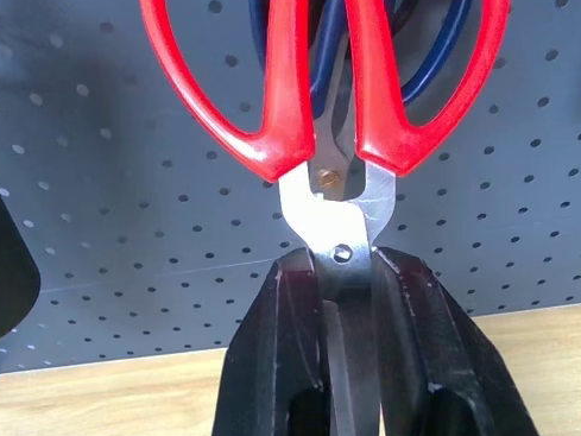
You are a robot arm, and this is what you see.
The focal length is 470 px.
The depth of the red-handled steel scissors at x=286, y=79 is 10 centimeters.
Seen from the camera, point x=494, y=84 lies at a depth of 22 centimeters.
Point x=247, y=386 has a depth from the camera of 6 centimeters.
Seen from the camera, point x=535, y=321 lies at a depth of 33 centimeters.
In this image, the depth of point x=144, y=214 is roughly 27 centimeters.
Of point x=27, y=136 and point x=257, y=11, the camera is farther from point x=27, y=136.
